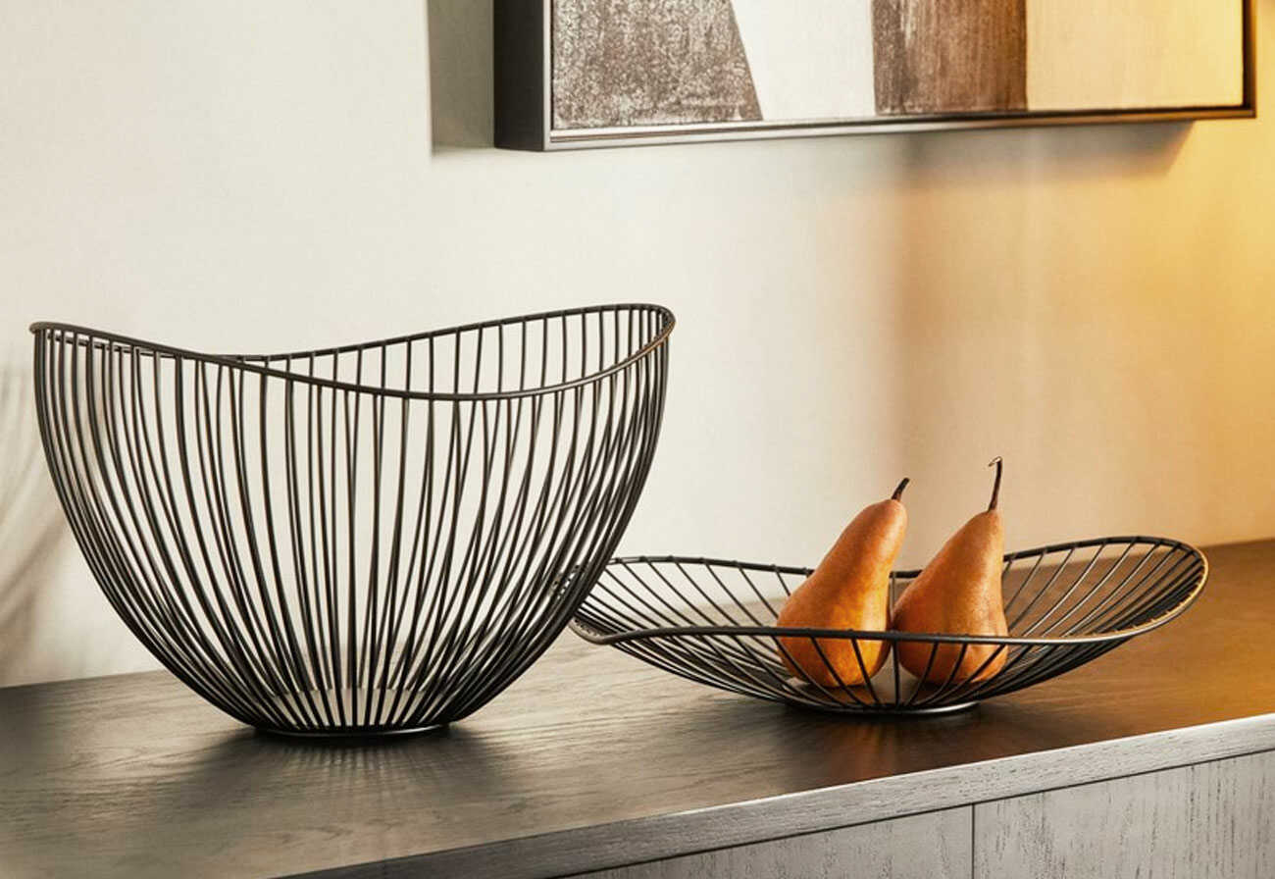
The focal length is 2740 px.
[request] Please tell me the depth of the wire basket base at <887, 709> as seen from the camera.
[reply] Roughly 1.34 m.
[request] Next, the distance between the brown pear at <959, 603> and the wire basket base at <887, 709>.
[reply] Roughly 0.06 m.
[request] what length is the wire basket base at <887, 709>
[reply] Roughly 0.09 m.
